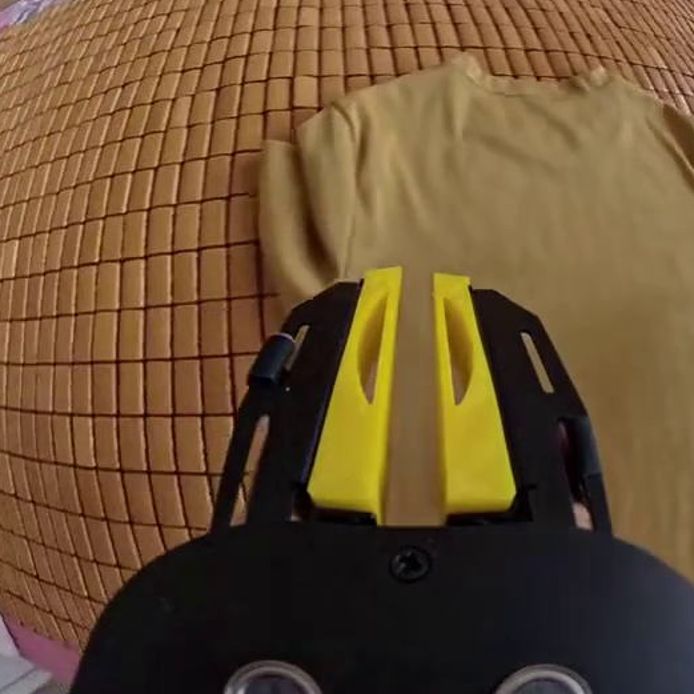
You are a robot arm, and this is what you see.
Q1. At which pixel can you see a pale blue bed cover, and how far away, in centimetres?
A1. Not in view

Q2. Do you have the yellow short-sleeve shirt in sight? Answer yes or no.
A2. Yes

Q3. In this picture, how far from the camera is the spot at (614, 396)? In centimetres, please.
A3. Approx. 25 cm

